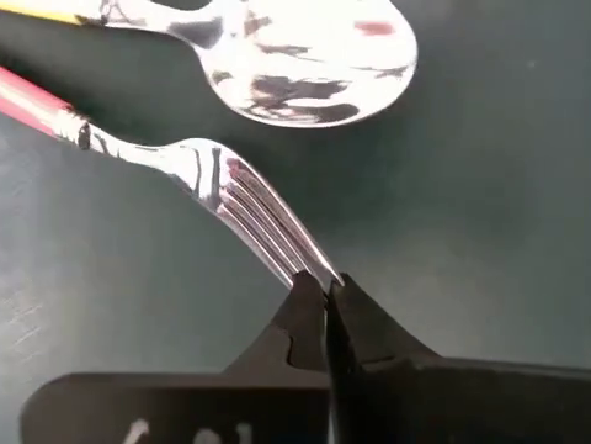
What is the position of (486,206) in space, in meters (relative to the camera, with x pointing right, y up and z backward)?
(0.060, 0.005, -0.130)

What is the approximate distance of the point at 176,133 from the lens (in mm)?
129

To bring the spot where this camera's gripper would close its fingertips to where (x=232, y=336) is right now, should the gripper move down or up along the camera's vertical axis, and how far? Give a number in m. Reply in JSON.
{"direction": "down", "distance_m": 0.024}

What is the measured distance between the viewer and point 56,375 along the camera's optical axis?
0.170 metres

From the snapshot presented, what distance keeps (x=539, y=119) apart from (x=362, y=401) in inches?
4.01

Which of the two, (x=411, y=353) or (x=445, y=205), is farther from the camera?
(x=445, y=205)

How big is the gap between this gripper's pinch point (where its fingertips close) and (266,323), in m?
0.044

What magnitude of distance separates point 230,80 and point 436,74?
2.38 inches

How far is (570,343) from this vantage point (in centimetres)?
14.1

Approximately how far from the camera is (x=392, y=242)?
0.136 meters

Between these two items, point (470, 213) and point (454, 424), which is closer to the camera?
point (454, 424)

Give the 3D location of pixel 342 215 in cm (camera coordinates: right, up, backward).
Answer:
(1.6, 0.2, -13.5)

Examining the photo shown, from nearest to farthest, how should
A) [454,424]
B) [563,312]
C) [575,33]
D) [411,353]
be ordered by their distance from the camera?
1. [454,424]
2. [411,353]
3. [575,33]
4. [563,312]

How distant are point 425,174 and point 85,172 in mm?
115

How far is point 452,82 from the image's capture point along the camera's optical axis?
0.392 feet

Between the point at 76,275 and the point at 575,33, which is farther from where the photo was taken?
the point at 76,275

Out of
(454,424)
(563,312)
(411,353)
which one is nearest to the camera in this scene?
(454,424)

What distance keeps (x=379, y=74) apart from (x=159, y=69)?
67 mm

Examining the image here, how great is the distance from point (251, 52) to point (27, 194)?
0.100 meters

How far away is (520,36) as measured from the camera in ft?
0.375

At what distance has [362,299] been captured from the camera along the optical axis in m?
0.090

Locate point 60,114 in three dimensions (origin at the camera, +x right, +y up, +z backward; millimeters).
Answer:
(-73, 33, -120)

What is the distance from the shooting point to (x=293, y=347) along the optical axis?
0.065m

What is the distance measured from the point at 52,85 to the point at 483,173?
14.2 centimetres

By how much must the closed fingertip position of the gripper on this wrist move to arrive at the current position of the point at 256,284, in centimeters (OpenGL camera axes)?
(-1.8, -0.3, -3.3)

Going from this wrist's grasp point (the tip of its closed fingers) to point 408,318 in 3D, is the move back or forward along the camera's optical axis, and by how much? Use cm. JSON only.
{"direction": "forward", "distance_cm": 3.5}

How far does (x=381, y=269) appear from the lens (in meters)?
0.139
